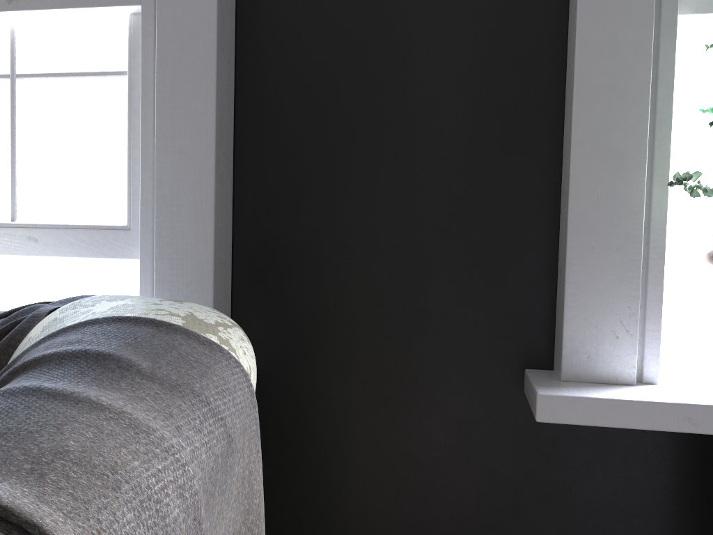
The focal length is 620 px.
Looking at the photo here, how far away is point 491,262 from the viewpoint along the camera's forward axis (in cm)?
171

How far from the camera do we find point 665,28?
1.50 m

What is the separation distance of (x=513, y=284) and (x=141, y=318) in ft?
3.72

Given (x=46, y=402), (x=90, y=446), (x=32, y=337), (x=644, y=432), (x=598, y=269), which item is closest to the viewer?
(x=90, y=446)

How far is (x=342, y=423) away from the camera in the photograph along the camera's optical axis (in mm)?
1807

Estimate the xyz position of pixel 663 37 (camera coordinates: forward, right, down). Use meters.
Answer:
(1.50, 0.75, -0.59)

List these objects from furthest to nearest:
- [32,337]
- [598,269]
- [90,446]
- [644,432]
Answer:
[644,432] → [598,269] → [32,337] → [90,446]

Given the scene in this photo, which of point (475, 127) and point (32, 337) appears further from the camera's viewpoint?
point (475, 127)

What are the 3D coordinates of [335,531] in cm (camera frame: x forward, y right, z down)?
(183, -6, 75)

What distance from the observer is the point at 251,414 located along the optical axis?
0.82 meters

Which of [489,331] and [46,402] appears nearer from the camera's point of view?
[46,402]

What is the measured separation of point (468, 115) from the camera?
5.58ft

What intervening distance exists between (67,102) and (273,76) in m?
0.65

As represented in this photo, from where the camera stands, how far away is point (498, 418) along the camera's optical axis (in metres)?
1.73

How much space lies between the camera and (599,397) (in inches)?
54.9

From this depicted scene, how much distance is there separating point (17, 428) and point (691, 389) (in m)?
1.46

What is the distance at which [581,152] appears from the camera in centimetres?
152

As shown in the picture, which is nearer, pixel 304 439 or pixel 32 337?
pixel 32 337

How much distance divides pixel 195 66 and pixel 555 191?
104 centimetres

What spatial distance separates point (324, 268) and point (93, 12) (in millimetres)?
1006

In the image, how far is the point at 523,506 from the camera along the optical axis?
173cm

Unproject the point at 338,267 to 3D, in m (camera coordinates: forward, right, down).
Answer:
(1.79, -0.05, -0.04)

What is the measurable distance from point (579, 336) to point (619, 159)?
17.6 inches
